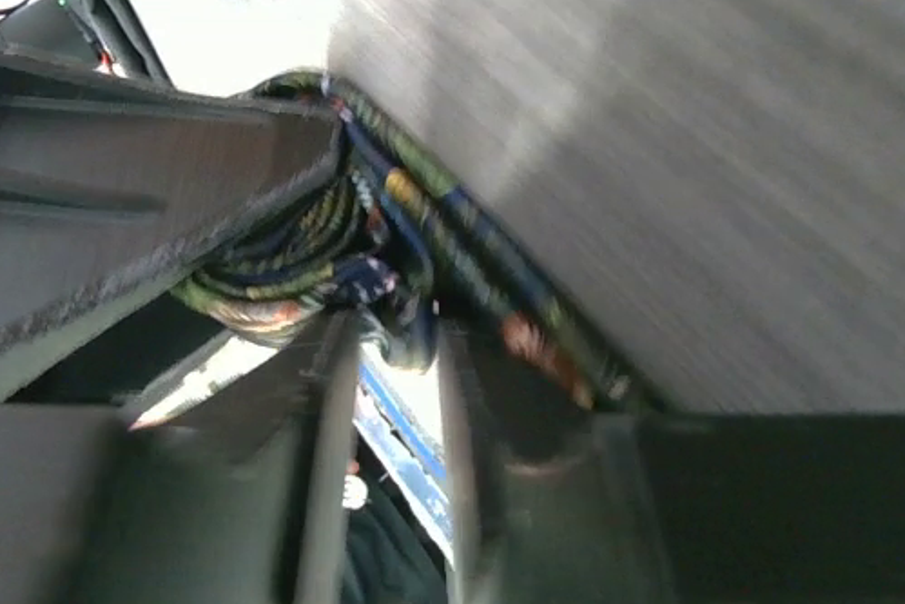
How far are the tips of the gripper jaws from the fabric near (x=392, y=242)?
1.0 inches.
